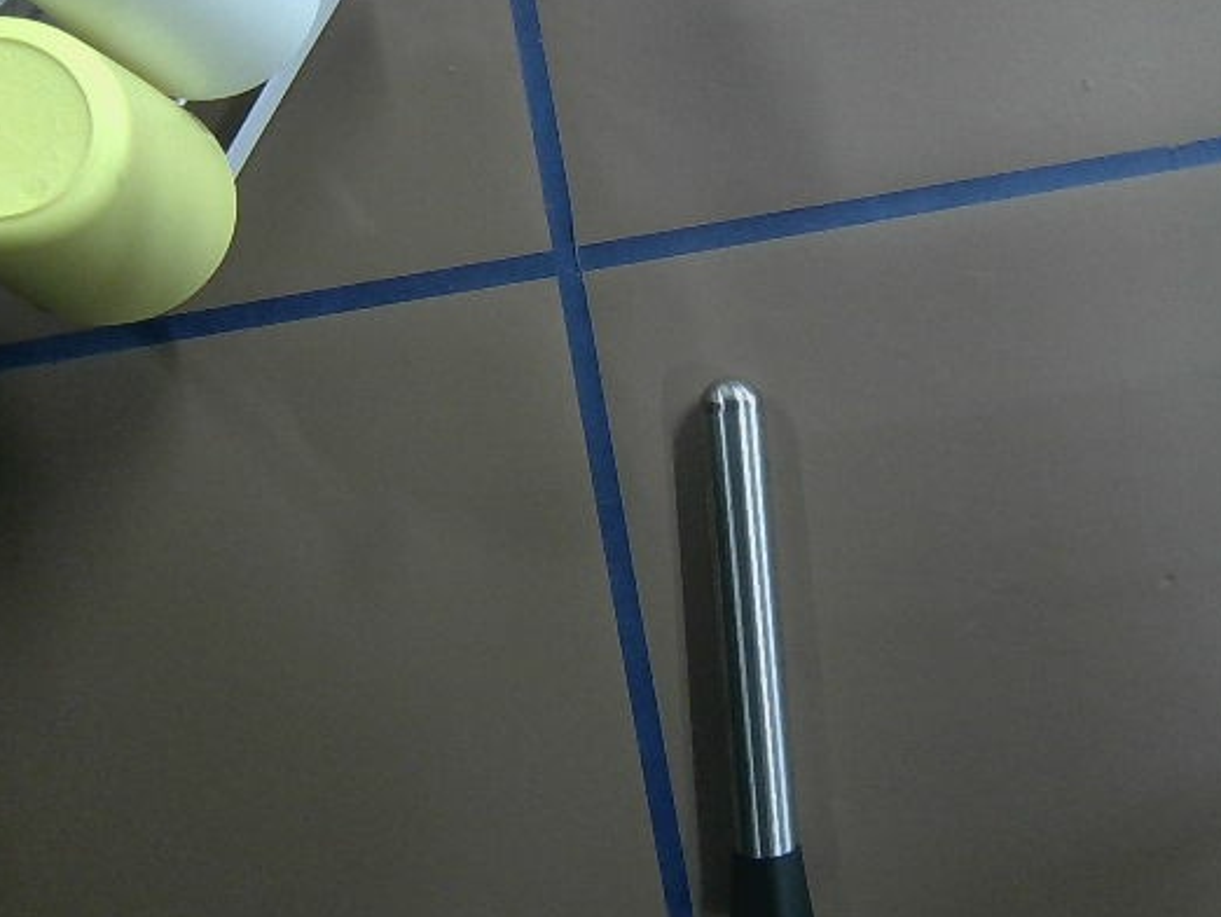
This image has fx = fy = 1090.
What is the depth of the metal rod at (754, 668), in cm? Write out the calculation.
Real size ≈ 17.3 cm
Opposite edges: (733, 381), (768, 857)
Size in the image = √((768 - 733)² + (857 - 381)²) = 477 px
Distance = focal length × real size / size in the image = 1090 × 17.3 / 477 = 39.5 cm
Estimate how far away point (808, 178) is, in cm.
41.2
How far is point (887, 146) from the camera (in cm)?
41.1
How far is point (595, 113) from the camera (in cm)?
41.1
